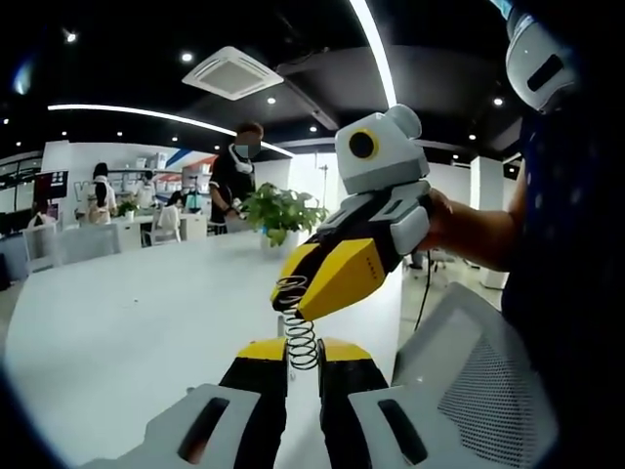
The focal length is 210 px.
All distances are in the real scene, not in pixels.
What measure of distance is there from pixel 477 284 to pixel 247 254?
387.4 cm

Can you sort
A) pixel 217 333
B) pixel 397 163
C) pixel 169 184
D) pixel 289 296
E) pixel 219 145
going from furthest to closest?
pixel 219 145, pixel 169 184, pixel 217 333, pixel 397 163, pixel 289 296

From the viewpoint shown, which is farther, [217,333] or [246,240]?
[246,240]

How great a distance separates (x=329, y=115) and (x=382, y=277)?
4.92 metres

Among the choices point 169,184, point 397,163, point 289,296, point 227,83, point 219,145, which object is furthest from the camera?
point 219,145

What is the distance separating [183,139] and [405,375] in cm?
619.5

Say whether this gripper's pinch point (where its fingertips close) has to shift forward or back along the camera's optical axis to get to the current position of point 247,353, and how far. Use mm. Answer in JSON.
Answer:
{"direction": "back", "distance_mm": 32}

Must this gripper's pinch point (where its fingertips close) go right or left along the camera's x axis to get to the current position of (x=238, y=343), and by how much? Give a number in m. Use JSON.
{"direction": "left", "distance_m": 0.135}

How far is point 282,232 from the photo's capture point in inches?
34.80

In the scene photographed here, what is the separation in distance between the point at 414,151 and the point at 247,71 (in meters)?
2.61

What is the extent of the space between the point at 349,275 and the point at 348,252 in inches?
0.45

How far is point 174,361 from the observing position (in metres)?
0.25

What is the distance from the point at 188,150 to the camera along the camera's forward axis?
14.927 feet

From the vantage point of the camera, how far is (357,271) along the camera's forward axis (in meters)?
0.10

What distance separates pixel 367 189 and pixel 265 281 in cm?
54.1

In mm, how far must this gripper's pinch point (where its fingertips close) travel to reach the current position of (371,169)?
138

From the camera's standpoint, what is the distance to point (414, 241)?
12.0cm

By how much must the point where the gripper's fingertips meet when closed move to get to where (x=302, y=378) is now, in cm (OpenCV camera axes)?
(-1.4, 15.2, 15.3)

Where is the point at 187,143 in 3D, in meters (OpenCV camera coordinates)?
(-3.334, -2.696, 4.457)

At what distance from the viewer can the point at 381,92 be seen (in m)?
2.95

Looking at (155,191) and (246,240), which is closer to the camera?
(246,240)

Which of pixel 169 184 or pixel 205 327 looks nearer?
pixel 205 327

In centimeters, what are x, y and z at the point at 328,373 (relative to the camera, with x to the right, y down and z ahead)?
(0.8, 5.3, 7.1)

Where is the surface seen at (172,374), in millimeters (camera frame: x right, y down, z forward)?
(-213, 206, 218)

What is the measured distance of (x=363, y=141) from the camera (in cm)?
15.3

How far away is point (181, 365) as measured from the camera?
9.58 inches

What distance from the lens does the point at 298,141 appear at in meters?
5.32
